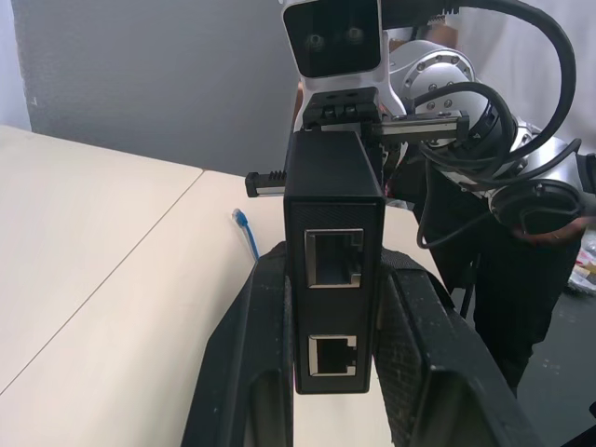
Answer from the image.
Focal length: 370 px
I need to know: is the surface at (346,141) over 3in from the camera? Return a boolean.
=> true
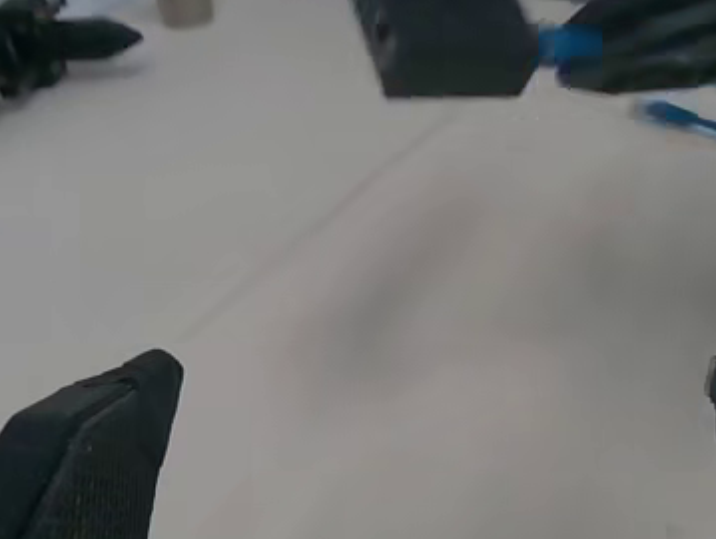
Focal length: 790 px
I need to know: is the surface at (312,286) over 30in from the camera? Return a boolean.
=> false
